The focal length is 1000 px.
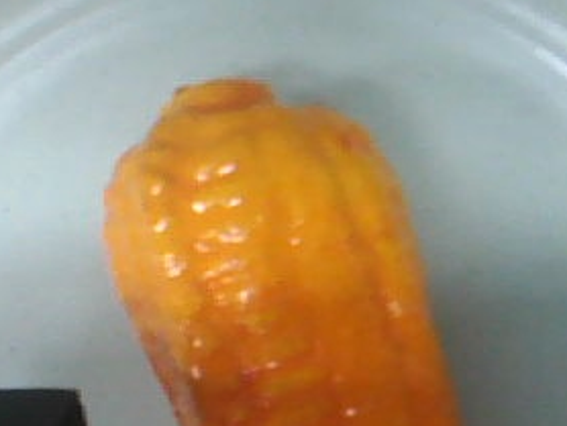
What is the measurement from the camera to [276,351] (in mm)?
125

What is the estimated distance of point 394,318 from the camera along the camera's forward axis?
5.00 inches

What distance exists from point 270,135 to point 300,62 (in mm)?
41

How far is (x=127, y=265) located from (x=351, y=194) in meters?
0.031

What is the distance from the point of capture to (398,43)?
16.7 cm

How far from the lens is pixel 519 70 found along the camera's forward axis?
166 mm

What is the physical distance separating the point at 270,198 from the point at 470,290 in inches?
2.11

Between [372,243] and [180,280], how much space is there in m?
0.025

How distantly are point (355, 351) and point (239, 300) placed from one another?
0.052ft

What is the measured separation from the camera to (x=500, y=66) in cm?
16.6

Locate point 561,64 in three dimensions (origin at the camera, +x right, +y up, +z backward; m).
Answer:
(0.046, 0.025, -0.165)

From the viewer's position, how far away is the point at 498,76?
167 millimetres

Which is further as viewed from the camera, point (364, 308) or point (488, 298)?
point (488, 298)

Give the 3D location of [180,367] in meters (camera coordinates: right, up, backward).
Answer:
(-0.013, -0.020, -0.129)

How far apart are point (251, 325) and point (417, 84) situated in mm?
61

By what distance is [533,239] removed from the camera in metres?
0.167

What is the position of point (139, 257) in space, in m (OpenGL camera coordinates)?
(-0.019, -0.006, -0.130)

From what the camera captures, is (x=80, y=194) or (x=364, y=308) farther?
(x=80, y=194)

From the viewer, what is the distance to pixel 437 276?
166 millimetres

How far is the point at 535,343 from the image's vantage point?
165 millimetres

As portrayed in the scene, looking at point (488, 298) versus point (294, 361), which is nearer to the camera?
point (294, 361)
